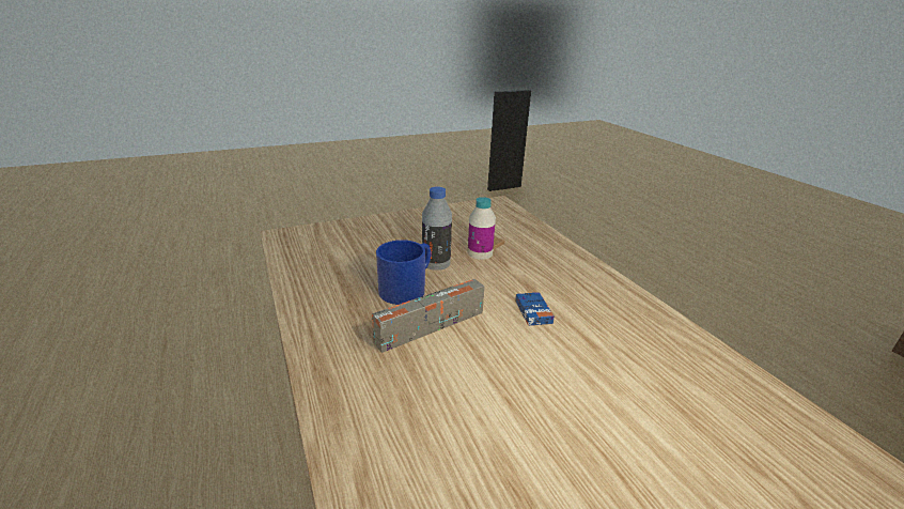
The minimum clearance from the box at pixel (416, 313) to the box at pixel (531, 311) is 7 cm.
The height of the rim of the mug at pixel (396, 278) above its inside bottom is 8 cm.
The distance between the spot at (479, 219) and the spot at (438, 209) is 10 cm.
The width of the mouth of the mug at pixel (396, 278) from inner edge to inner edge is 8 cm.
